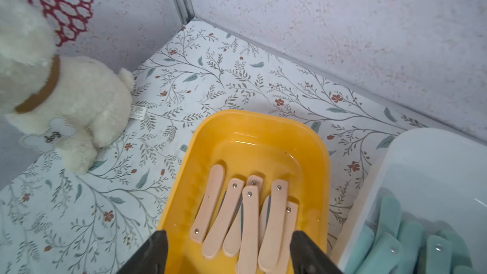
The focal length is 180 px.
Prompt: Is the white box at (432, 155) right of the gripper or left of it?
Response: right

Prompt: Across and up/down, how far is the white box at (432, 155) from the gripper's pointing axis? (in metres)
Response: right 0.242 m, then down 0.023 m

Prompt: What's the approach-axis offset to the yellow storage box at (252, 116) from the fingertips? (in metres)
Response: 0.161 m

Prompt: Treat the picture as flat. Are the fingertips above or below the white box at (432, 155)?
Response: below

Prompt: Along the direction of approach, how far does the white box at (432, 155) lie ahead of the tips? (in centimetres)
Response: 12.3 cm

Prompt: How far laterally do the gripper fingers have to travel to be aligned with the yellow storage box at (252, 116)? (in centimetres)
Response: right 2.9 cm

